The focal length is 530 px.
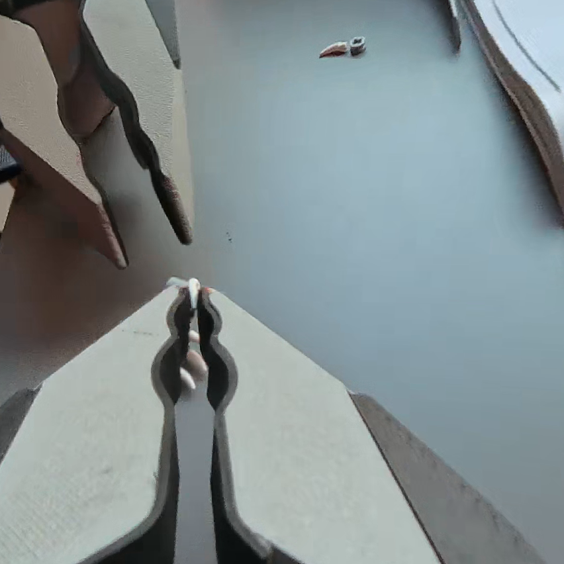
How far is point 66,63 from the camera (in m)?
0.233

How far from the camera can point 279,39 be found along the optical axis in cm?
30.7

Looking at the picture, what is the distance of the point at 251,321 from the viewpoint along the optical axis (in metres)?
0.117

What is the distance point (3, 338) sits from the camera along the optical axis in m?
0.219

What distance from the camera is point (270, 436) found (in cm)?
8.5

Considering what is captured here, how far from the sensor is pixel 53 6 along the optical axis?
0.218 m

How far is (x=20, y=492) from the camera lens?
2.67 inches

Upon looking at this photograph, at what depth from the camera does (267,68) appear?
0.293 meters

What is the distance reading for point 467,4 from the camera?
0.925 feet
